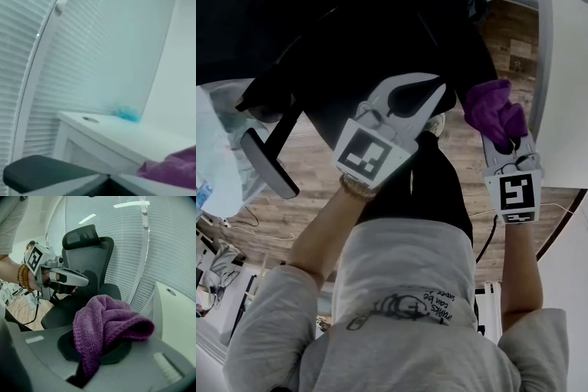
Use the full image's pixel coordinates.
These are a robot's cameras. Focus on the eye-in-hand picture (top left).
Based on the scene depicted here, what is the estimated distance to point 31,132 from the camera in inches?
17.89

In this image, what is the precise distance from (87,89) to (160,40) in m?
0.961

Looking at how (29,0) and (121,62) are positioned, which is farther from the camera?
(121,62)

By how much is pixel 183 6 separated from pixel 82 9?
144.8 centimetres

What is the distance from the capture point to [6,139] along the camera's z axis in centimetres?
38.8

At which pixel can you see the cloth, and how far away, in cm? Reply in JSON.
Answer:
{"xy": [177, 171], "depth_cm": 13.0}

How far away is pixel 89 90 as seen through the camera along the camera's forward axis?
0.635m

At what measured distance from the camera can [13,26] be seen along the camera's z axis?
0.329 metres

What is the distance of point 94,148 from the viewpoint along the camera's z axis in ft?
1.257

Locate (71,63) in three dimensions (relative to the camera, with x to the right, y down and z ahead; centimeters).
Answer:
(-10.5, -13.4, 51.9)

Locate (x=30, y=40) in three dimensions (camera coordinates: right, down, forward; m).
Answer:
(-0.206, -0.179, 0.379)

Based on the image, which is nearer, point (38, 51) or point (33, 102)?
point (38, 51)

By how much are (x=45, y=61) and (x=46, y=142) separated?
0.317 meters

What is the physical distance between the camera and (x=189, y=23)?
117.7 cm

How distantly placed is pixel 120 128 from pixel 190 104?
95.2 cm

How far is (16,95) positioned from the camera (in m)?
0.390

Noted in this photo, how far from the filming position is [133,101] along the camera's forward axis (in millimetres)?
1044

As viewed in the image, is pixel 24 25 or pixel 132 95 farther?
pixel 132 95
